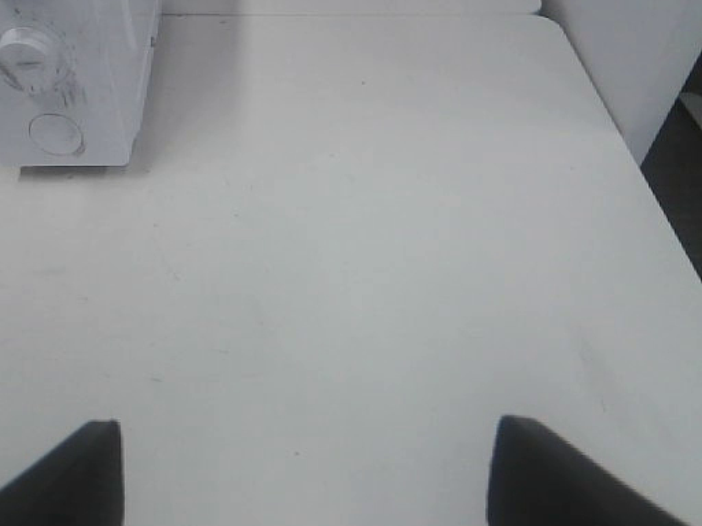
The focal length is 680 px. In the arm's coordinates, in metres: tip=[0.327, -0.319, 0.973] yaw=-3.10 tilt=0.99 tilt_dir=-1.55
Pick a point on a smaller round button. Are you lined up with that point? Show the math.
Smaller round button: at (55, 132)
Going straight down, the gripper lands: below the image
Error right in the image: about -0.161 m
Error up in the image: about 0.327 m
Image right, in the arm's axes = (cos(yaw), sin(yaw)) = (cos(-3.10), sin(-3.10)) = (-0.999, -0.042)
Image up, in the arm's axes = (-sin(yaw), cos(yaw)) = (0.042, -0.999)
Move = error right * image right + error up * image up = -0.161 * (-0.999, -0.042) + 0.327 * (0.042, -0.999) = (0.175, -0.320) m
Goal = tip + move = (0.327, -0.319) + (0.175, -0.320) = (0.502, -0.639) m
Distance to move = sqrt(0.175^2 + (-0.320)^2) = 0.365 m
Lined up (within 0.02 m)? 0.365 >= 0.02, so no
